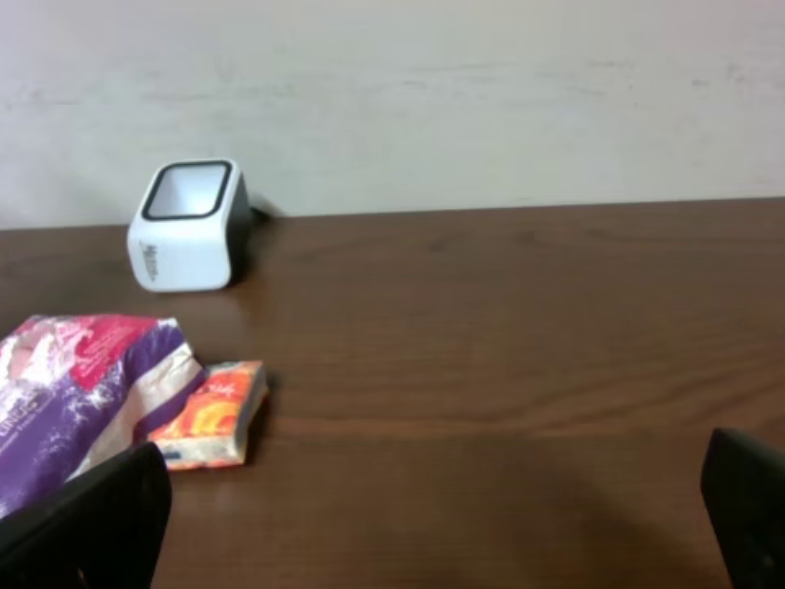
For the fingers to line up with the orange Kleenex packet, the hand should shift 12cm to the left.
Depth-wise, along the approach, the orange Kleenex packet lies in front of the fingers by 16cm.
